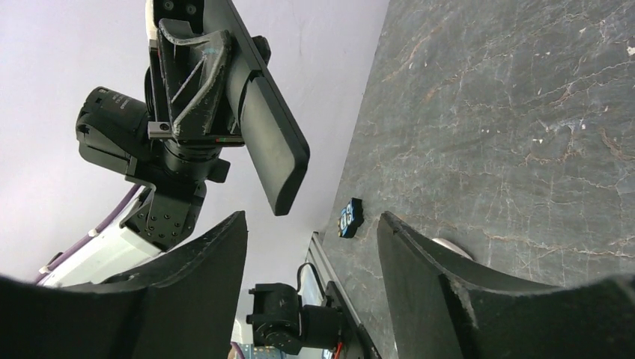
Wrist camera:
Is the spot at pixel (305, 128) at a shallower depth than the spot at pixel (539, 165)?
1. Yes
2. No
2. No
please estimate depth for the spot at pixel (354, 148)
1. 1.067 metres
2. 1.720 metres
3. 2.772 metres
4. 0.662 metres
4. 0.662 metres
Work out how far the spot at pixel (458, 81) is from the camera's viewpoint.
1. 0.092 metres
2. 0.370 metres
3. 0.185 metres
2. 0.370 metres
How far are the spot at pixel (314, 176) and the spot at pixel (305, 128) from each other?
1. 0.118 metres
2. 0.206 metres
1. 0.118 metres
